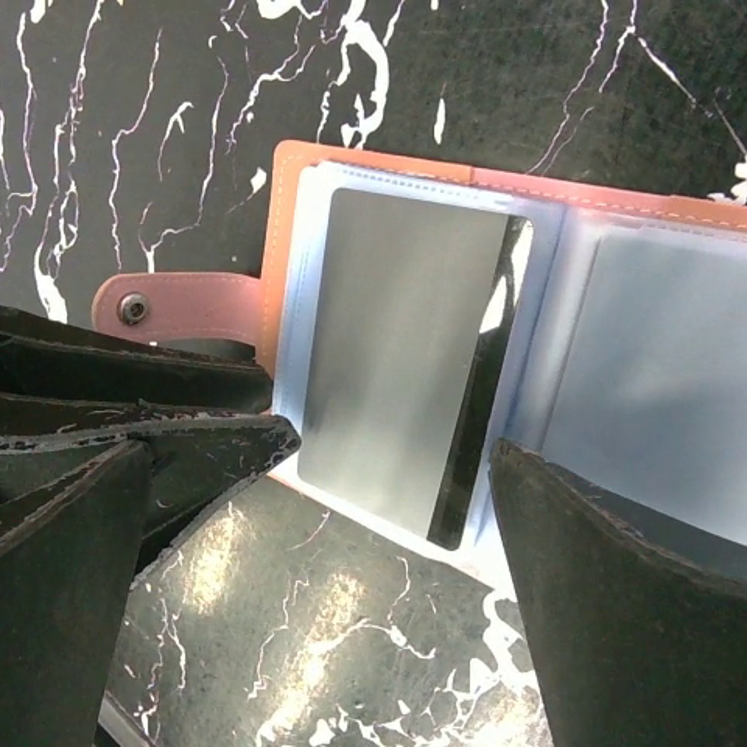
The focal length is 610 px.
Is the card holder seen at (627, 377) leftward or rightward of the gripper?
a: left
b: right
b
